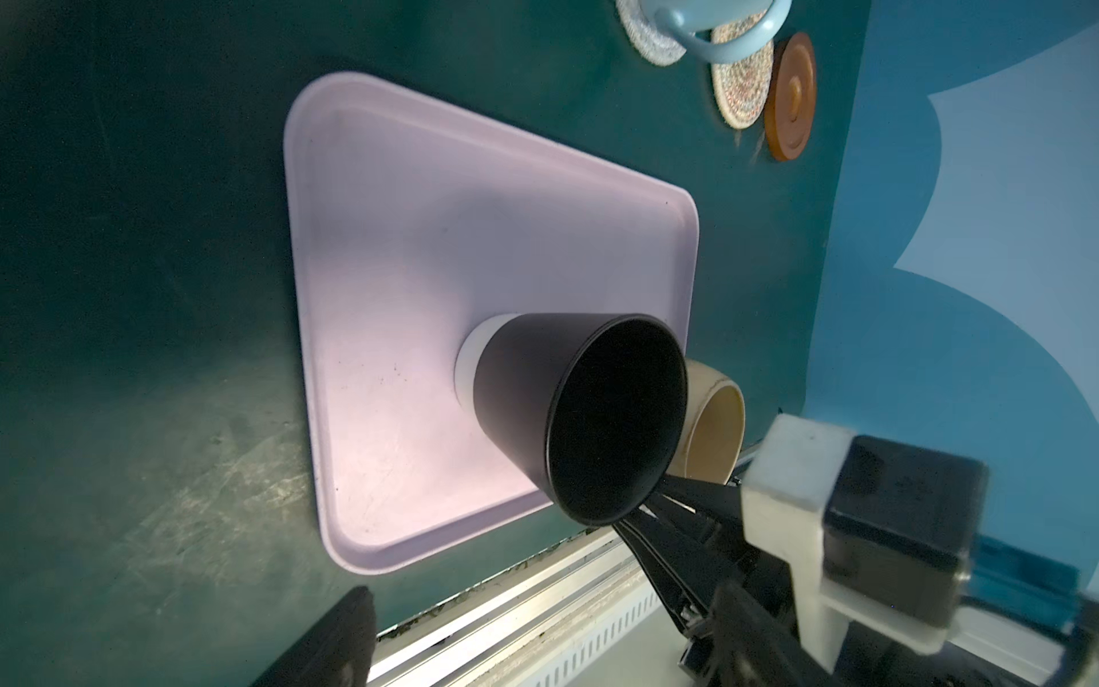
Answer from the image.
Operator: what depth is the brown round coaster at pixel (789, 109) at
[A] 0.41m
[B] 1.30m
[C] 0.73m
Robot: A
